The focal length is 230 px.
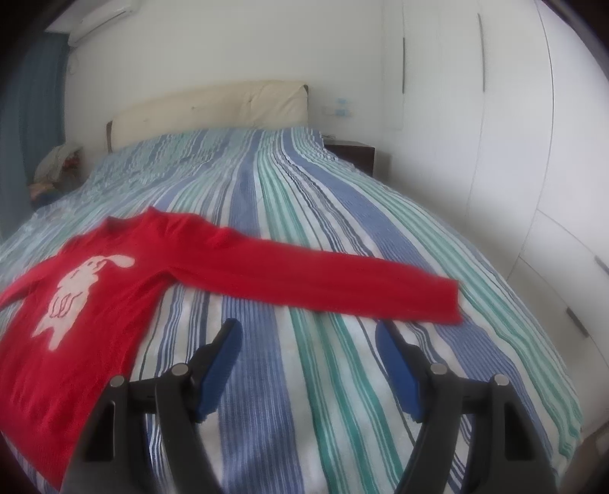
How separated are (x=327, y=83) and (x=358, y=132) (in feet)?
1.66

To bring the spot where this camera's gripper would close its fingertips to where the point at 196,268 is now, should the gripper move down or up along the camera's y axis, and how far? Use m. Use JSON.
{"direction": "up", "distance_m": 0.027}

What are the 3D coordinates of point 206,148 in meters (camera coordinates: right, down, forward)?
(-0.607, -0.675, 1.193)

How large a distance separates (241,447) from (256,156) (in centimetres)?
108.4

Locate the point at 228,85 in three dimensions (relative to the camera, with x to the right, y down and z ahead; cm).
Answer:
(-56.8, -126.6, 126.7)

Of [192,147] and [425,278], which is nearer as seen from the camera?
[425,278]

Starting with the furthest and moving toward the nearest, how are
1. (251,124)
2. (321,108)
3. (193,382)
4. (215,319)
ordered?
(321,108) > (251,124) > (215,319) > (193,382)

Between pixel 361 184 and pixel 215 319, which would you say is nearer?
pixel 215 319

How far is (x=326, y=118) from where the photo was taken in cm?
163.7

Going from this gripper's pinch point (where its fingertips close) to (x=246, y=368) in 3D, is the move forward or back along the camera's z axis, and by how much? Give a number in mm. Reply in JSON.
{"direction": "forward", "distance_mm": 35}

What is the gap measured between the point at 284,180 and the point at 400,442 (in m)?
0.56

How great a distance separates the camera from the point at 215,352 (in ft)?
0.27

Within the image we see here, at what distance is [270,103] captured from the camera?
1.36 meters

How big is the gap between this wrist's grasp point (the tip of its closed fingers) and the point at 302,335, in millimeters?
71

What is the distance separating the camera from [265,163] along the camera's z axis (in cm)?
79.1

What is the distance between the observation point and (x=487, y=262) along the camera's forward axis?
27.6 cm

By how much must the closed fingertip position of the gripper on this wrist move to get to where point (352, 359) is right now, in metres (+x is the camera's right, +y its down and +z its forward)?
(0.035, 0.043, 0.045)

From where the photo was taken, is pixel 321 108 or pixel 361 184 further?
pixel 321 108

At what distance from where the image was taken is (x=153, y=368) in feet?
0.50

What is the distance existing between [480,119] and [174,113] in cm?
187.9

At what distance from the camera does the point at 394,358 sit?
8.8 cm

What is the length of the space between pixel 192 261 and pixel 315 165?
0.57 metres

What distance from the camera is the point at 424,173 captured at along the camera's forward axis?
124.1 cm

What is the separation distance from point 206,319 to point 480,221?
3.706 feet

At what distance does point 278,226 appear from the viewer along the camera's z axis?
0.36 metres

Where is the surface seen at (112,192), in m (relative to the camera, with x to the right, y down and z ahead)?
(-0.820, -0.286, 0.696)

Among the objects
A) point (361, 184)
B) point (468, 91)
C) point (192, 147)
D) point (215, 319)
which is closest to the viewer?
point (215, 319)
